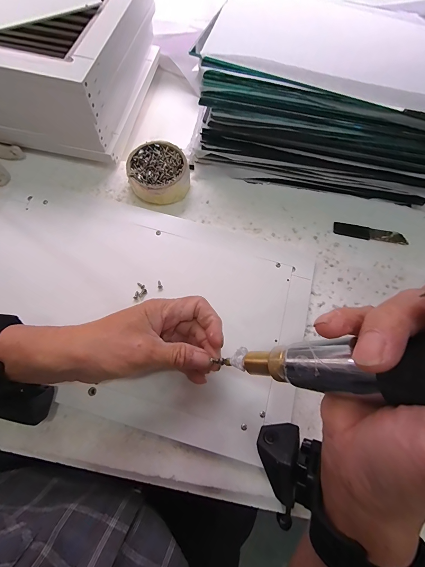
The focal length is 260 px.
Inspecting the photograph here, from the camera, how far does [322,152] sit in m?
0.36

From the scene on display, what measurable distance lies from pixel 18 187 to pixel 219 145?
0.959ft

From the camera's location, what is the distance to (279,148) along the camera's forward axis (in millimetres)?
363

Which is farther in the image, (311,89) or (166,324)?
(311,89)

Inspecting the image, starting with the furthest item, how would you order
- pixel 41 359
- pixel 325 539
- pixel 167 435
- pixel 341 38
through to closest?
pixel 341 38
pixel 167 435
pixel 41 359
pixel 325 539

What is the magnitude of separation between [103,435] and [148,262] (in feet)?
0.65

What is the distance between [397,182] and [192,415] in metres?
0.42

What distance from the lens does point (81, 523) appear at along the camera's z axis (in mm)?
254

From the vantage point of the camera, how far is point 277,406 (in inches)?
11.13

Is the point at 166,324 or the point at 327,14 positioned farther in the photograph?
the point at 327,14

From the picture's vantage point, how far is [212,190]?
1.289 feet

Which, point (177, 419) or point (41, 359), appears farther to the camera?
point (177, 419)

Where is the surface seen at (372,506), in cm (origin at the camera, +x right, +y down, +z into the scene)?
(7.7, 10.7, 12.5)

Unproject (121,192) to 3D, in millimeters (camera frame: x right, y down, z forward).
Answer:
(-135, -135, 387)

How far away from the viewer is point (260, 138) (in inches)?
14.12

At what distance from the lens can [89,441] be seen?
0.28m

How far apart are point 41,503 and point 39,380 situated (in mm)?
151

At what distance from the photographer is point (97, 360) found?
0.21 meters

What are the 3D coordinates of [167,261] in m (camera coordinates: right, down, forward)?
(-0.058, -0.028, 0.336)

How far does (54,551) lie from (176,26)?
72.8cm

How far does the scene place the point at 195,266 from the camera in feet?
1.10

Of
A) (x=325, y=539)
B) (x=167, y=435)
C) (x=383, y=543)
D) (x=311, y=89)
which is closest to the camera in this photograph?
(x=383, y=543)

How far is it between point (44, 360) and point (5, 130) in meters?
0.37
